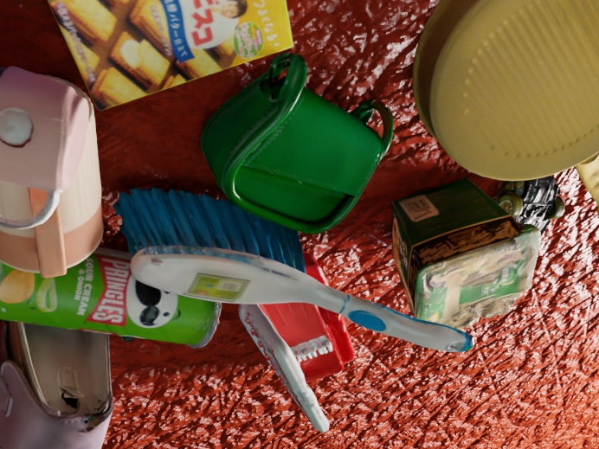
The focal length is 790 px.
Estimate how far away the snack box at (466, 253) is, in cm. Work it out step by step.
Edge pixels: (463, 179), (463, 328)
Actual size across the view ≈ 13.9 cm
Size in the image = 328 - 179 = 149 px
Depth = focal length * actual size / size in the image = 790 * 13.9 / 149 = 73.7 cm
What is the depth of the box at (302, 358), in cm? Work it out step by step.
Edge pixels: (241, 304), (328, 429)
Actual size across the view ≈ 15.3 cm
Size in the image = sqrt((328 - 241)^2 + (429 - 304)^2) = 152 px
Depth = focal length * actual size / size in the image = 790 * 15.3 / 152 = 79.5 cm
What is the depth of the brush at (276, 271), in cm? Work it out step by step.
Edge pixels: (130, 264), (471, 336)
Actual size across the view ≈ 28.7 cm
Size in the image = sqrt((471 - 130)^2 + (336 - 264)^2) = 349 px
Depth = focal length * actual size / size in the image = 790 * 28.7 / 349 = 65.0 cm
